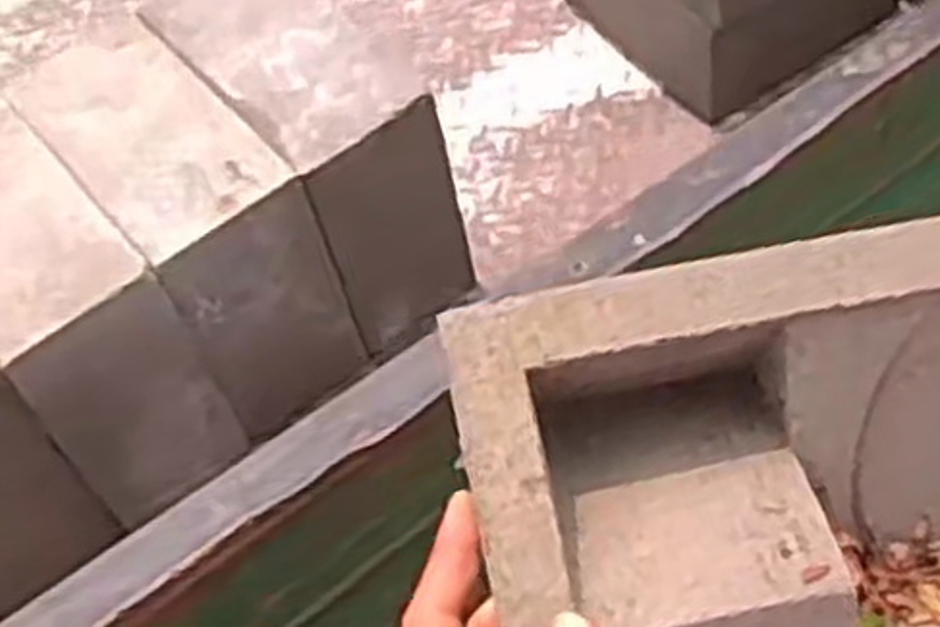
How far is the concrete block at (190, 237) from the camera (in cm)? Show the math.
Opposite edges: (81, 40), (335, 395)
Physical span ≈ 29.3 cm
Span in the image = √((335 − 81)² + (395 − 40)²) = 437 px
Focal length ≈ 1340 px
Distance from the camera = focal length × physical span / span in the image = 1340 × 29.3 / 437 = 89.8 cm
